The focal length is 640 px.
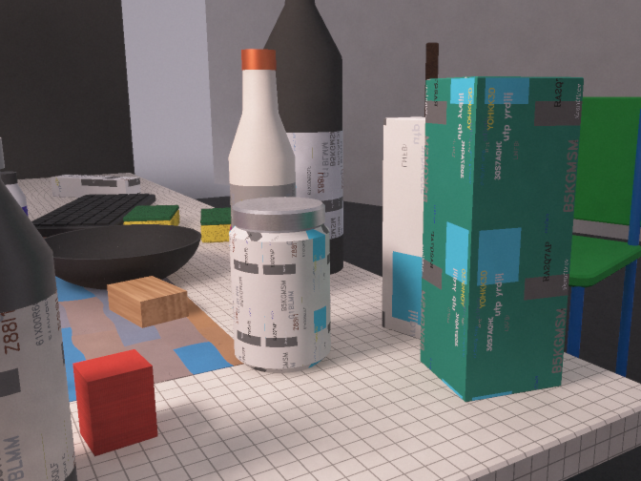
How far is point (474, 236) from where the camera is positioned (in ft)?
1.254

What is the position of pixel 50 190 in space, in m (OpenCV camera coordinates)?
(-0.564, -0.105, 1.375)

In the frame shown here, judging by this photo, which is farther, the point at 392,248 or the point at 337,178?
the point at 337,178

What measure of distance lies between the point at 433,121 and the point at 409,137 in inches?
2.68

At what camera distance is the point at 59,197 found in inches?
50.49

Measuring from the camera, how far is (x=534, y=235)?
39.4 cm

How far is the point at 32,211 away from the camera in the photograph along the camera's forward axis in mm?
1126

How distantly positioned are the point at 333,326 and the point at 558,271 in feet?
0.681

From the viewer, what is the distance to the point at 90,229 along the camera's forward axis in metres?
0.749

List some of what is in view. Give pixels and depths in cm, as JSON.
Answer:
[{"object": "keyboard", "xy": [91, 213], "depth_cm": 100.0}, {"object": "box", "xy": [498, 230], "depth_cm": 38.6}, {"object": "block", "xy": [148, 301], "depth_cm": 55.0}]

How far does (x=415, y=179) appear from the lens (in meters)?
0.490

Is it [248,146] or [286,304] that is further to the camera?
[248,146]

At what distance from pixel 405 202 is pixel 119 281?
0.980 ft

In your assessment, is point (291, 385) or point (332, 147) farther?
point (332, 147)

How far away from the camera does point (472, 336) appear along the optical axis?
0.397 m

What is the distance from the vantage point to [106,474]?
34.0 centimetres

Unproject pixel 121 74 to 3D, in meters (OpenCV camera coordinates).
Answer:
(-0.493, -0.412, 1.625)

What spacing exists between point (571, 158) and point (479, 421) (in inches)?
6.73
